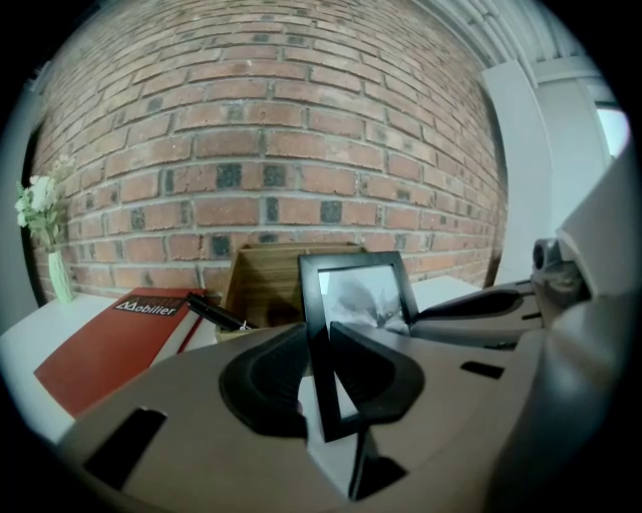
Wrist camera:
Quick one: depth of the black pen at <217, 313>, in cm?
The black pen at <217, 313> lies at roughly 10.0 cm from the camera.
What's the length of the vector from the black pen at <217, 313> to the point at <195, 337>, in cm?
The Euclidean distance from the black pen at <217, 313> to the point at <195, 337> measures 13.1 cm.
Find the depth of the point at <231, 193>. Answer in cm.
From where the picture was taken, the point at <231, 193> is about 21.6 cm away.
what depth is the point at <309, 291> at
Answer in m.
The depth of the point at <309, 291> is 0.118 m.
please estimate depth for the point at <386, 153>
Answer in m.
From where the picture was taken, the point at <386, 153> is about 0.272 m away.
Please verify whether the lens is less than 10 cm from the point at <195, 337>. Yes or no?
no
